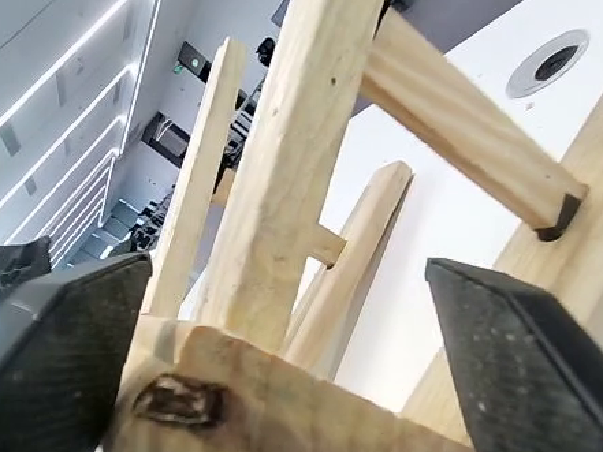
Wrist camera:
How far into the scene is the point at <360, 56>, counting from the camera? 11.7 centimetres
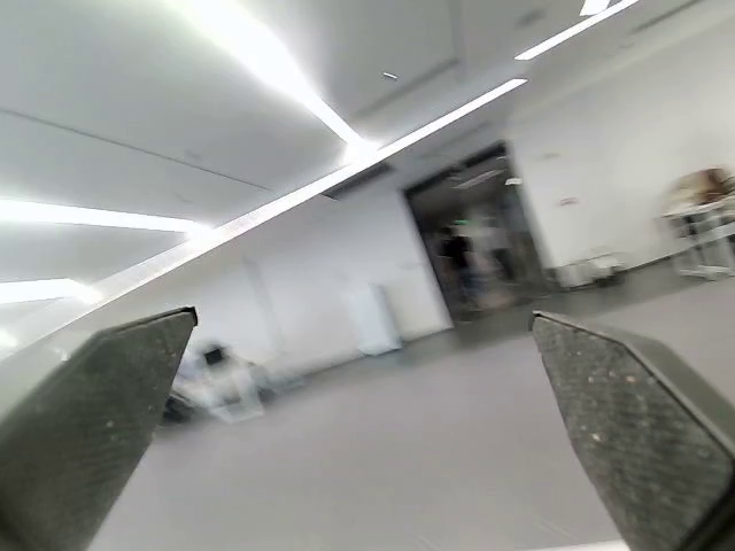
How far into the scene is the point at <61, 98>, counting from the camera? 182.3 centimetres
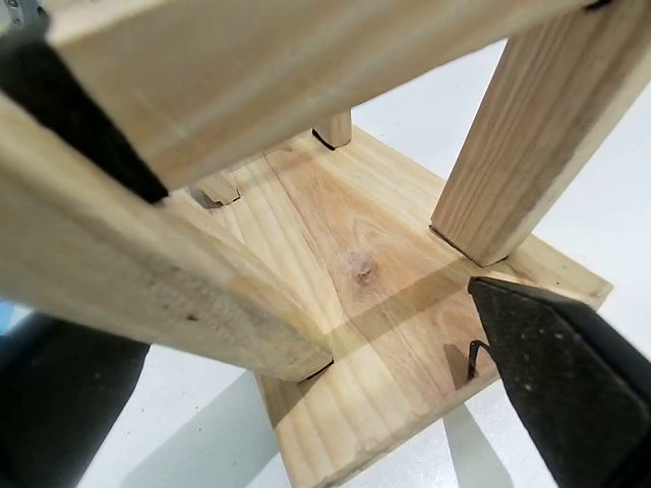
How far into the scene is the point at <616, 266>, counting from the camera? 14.7 centimetres
